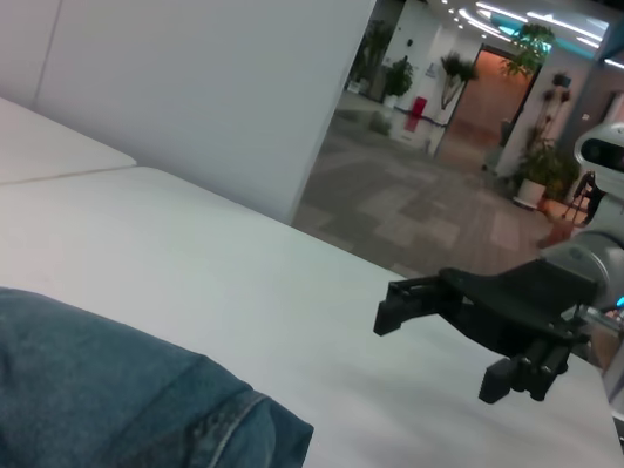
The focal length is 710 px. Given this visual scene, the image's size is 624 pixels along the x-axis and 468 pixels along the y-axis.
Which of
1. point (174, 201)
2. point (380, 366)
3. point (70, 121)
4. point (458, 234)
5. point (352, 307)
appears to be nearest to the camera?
point (380, 366)

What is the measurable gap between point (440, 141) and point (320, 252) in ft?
17.19

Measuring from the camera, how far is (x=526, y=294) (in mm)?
437

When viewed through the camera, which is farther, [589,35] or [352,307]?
[589,35]

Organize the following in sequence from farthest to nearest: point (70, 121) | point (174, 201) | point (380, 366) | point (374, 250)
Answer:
point (374, 250), point (70, 121), point (174, 201), point (380, 366)

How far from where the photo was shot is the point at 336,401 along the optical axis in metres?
0.49

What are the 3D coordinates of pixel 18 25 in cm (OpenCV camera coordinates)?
(-39.3, -28.0, 96.2)

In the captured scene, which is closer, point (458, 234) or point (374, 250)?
point (374, 250)

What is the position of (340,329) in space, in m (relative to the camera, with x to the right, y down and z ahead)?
(0.025, 0.082, 0.618)

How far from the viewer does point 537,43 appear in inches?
219.79

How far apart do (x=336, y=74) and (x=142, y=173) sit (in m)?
0.26

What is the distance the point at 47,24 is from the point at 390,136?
511.2 cm

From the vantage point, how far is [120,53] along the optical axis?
0.93 m

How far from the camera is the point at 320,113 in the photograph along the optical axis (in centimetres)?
87.1

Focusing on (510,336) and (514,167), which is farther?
(514,167)

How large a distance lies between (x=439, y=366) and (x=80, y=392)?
35.0cm

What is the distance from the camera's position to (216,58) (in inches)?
35.25

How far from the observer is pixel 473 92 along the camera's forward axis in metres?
5.80

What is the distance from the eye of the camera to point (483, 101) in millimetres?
5786

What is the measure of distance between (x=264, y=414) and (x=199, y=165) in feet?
1.87

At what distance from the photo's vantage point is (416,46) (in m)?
5.81

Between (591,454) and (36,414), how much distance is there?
1.370ft

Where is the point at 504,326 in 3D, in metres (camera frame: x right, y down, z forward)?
(0.110, 0.053, 0.410)
